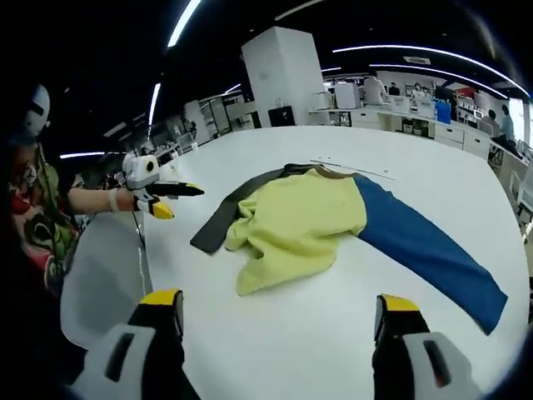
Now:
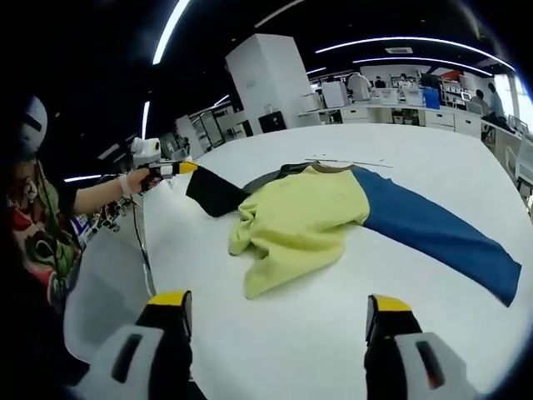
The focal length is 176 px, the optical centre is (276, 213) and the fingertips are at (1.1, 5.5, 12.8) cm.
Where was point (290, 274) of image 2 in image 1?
[282, 277]
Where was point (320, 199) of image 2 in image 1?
[319, 204]
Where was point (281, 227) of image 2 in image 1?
[279, 229]
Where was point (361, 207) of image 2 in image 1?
[358, 218]
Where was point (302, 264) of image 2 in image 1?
[295, 268]
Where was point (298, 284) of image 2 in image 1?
[290, 288]
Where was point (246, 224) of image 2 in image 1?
[244, 221]
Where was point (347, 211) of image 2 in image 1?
[344, 220]
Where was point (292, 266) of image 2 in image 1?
[285, 269]
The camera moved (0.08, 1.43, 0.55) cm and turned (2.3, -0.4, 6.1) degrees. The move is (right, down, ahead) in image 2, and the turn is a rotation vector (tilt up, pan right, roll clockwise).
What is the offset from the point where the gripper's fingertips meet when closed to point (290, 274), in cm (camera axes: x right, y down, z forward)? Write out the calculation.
In image 1: (282, 277)
Lens distortion: small
With the camera's turn undone = (282, 277) rotated by (-2.3, 0.4, -6.1) degrees = (291, 284)
Parallax in y = 284 - 274 = 10 px
Pixels from centre = 284 - 213 = 71 px
Depth = (focal length * move down - pixels from centre * move ahead) / parallax = (176 * 1.43 - 71 * 0.55) / 10 = (251.68 - 39.05) / 10 = 212.63 / 10 = 21.3 cm
Right of the camera: about 1.7 cm
Down from the camera: about 7.8 cm
From the fingertips = (right, down, depth) - fingertips = (1.7, 7.8, 21.3) - (1.1, 5.5, 12.8) = (0.6, 2.3, 8.5) cm
Between the fingers? no
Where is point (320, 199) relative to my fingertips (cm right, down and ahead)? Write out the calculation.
In image 1: (319, 204)
Lens distortion: small
With the camera's turn undone = (319, 204) rotated by (-2.3, 0.4, -6.1) degrees = (319, 206)
Parallax in y = 206 - 199 = 7 px, too small to triangulate
Estimated depth: about 33.5 cm
Right of the camera = (x - centre x) * depth / focal length = (320 - 276) * 33.5 / 176 = 8.4 cm
Down from the camera = (y - centre y) * depth / focal length = (199 - 213) * 33.5 / 176 = -2.7 cm
From the fingertips = (right, down, depth) - fingertips = (8.4, -2.7, 33.5) - (1.1, 5.5, 12.8) = (7.3, -8.2, 20.7) cm
Between the fingers? no
